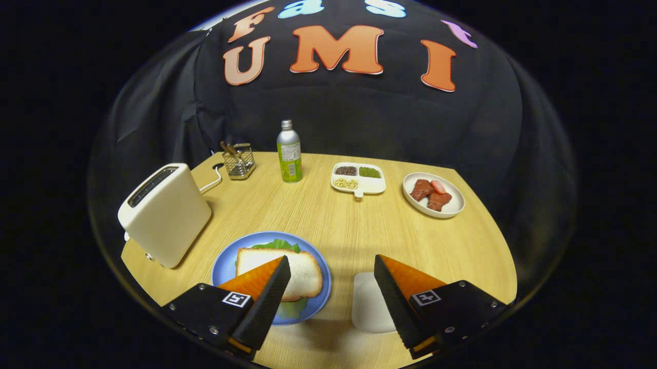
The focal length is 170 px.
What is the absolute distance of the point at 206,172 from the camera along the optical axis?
51.6cm

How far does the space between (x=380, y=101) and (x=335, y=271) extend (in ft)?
2.094

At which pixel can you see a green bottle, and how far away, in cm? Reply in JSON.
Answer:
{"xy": [289, 154], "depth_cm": 42.1}

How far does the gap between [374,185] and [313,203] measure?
179mm

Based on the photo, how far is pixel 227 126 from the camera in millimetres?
770

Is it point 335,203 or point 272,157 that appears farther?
point 272,157

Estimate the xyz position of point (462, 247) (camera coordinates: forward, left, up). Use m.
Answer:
(0.279, -0.297, -0.148)

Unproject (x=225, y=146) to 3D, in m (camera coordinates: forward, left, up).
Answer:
(0.366, 0.284, 0.137)

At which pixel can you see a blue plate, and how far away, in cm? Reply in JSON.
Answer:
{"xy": [226, 261], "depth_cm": 22.4}

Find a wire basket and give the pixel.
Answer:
[239, 161]

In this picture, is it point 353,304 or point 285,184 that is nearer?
point 353,304

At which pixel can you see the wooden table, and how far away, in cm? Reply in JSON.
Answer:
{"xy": [354, 225], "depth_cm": 35.2}

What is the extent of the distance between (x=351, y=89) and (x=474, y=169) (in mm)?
695

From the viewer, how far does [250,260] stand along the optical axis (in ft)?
0.724

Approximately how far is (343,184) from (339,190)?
2.3 cm

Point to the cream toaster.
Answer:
(167,212)

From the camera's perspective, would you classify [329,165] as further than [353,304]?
Yes

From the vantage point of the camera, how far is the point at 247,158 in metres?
0.522

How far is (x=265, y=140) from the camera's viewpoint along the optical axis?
0.757 metres

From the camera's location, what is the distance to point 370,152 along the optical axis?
68.3cm

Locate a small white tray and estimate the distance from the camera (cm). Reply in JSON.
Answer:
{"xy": [367, 307], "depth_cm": 19.0}

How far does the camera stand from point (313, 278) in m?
0.216

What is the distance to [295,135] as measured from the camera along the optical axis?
1.344 ft
